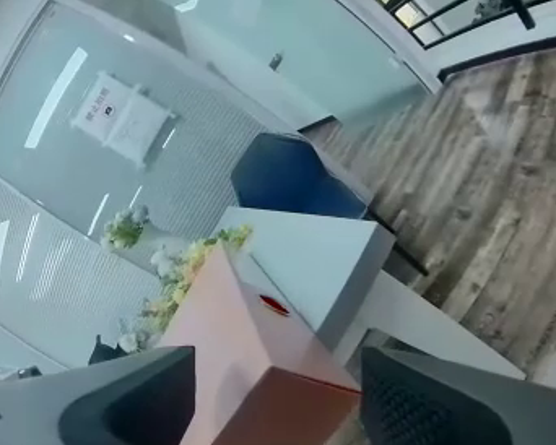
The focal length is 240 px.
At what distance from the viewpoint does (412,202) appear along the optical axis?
3.896 feet

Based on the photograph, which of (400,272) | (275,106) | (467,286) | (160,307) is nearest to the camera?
(160,307)

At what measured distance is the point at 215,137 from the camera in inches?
49.77

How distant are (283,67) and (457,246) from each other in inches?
76.55

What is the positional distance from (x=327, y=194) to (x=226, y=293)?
2.933ft

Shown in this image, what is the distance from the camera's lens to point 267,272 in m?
0.305

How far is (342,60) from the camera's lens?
1637mm

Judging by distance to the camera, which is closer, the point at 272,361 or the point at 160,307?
the point at 272,361

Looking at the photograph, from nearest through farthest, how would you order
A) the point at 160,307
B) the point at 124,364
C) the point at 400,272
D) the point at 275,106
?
the point at 124,364 → the point at 160,307 → the point at 400,272 → the point at 275,106

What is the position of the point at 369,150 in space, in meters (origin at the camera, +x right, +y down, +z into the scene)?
(0.727, -0.574, 1.852)

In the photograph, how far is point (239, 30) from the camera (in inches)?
68.65

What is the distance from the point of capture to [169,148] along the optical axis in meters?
1.222

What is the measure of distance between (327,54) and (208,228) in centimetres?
154.3

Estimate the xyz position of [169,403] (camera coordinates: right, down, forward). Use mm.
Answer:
(-35, 59, 65)

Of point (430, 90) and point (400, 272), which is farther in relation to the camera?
point (430, 90)

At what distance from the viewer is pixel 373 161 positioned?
5.661 feet

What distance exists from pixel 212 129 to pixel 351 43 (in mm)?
1159

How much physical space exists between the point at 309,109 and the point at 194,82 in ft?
7.220

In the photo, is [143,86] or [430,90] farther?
[430,90]

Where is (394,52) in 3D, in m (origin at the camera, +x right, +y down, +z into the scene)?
(0.774, -1.128, 1.370)

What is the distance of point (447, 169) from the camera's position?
1075 millimetres

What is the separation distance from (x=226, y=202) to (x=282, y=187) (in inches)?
15.81

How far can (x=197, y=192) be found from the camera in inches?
51.34
